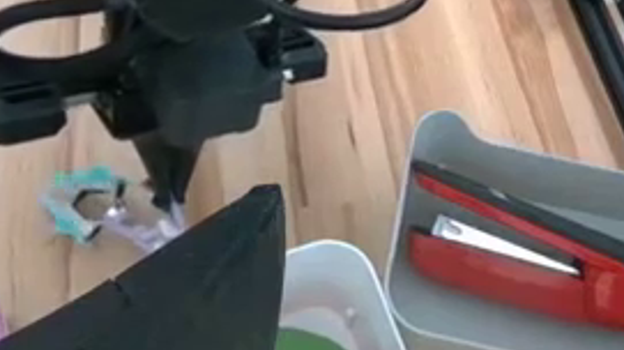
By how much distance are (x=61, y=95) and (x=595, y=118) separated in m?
0.369

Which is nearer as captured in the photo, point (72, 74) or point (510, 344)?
point (72, 74)

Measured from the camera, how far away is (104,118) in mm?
405

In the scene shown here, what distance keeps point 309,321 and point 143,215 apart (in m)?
0.128

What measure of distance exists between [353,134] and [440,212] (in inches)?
4.02

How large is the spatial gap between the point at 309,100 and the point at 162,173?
137 mm

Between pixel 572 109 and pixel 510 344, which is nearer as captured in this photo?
pixel 510 344

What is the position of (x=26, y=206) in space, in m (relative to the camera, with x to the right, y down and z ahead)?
(-0.175, 0.017, 0.493)

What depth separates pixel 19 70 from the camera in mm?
375

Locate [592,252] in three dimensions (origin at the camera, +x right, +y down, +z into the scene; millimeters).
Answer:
(166, 46, 431)

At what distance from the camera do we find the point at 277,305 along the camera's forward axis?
0.334 ft

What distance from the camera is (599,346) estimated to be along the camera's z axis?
17.62 inches

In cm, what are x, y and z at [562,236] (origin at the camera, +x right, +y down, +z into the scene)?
(14.9, 3.6, 43.4)

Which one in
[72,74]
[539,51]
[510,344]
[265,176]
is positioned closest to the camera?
[72,74]

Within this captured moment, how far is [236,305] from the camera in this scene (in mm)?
84

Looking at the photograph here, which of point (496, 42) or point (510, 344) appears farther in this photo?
point (496, 42)

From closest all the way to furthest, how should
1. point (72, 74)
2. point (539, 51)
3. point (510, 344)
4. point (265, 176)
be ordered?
1. point (72, 74)
2. point (510, 344)
3. point (265, 176)
4. point (539, 51)

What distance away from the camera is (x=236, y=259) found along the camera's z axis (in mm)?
83

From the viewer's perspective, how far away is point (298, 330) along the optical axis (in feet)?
1.328

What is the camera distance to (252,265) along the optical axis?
8.8 cm

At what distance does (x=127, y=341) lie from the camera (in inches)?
2.58

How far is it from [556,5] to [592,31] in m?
0.040

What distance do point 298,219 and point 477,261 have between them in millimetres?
120
